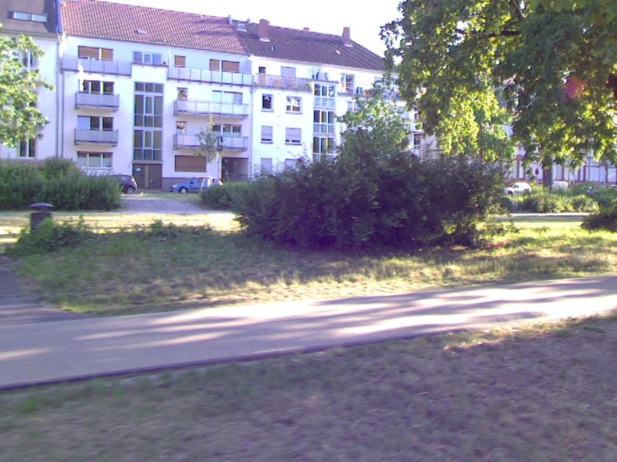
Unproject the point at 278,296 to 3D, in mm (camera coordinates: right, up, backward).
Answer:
(-333, -683, -6971)

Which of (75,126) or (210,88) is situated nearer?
(75,126)

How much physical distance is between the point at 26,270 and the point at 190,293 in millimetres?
2134

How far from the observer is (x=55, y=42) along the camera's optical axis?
48.4m

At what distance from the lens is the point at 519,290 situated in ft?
24.9

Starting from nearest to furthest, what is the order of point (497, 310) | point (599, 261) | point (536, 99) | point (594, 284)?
point (497, 310)
point (594, 284)
point (599, 261)
point (536, 99)

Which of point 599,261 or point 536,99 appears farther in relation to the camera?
point 536,99

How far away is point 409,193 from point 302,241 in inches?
73.6

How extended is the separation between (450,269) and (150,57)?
169 ft

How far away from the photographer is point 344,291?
737cm

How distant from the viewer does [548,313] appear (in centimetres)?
634

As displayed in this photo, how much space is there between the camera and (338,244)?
10.2 m

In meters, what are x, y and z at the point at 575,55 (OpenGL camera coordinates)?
(5.15, 3.27, -12.12)

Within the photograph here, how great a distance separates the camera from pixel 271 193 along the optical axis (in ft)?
30.8

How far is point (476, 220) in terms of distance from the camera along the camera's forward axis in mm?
11661

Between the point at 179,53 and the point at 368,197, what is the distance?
4770cm

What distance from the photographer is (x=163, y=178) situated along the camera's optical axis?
174 ft

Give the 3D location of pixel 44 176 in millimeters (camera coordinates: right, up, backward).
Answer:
(-11381, 2268, -27203)

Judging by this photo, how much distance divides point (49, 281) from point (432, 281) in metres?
4.60

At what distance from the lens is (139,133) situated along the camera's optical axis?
170 ft

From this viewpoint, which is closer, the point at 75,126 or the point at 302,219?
the point at 302,219

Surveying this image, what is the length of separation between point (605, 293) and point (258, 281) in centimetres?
407

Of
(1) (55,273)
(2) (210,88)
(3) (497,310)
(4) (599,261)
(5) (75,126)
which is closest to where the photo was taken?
(3) (497,310)
